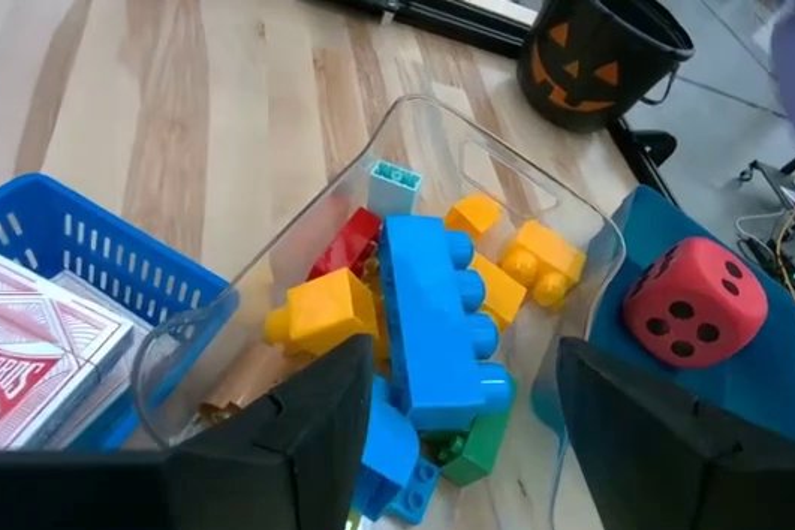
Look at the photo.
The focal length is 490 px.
If the box drawn around the green brick at (469, 448) is expanded until it covers the red die at (693, 304) too, which vertical edge of the box stays where it was, the left or right one? Answer: Left.
If a gradient fades the image to black at its top edge, which of the red die at (693, 304) or the green brick at (469, 448) would be dimmed more? Answer: The red die.
In the camera view, which side of the red die at (693, 304), left or right, faces away from the gripper? Answer: Right.
To crop the red brick at (343, 243) out of this picture while leaving the green brick at (469, 448) in, which edge, left or right, should the crop come from? Answer: Left.
